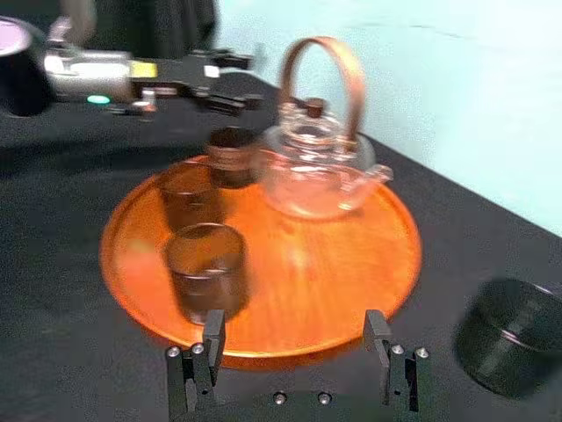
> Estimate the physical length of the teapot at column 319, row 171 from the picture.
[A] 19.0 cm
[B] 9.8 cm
[A] 19.0 cm
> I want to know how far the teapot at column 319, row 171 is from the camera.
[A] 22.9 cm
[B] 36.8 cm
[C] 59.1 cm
[B] 36.8 cm
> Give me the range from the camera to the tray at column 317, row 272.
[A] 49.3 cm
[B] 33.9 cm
[B] 33.9 cm
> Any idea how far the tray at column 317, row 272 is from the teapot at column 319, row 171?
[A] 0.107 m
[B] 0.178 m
[A] 0.107 m
